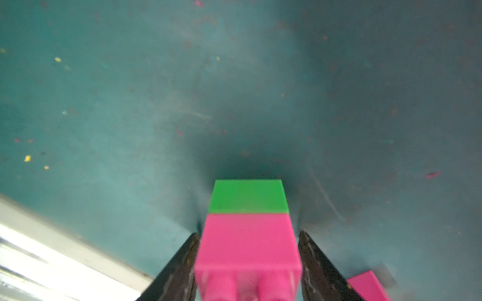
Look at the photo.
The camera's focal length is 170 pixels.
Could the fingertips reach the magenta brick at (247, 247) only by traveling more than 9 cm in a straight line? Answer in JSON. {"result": false}
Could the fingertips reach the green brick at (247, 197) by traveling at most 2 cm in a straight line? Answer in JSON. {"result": false}
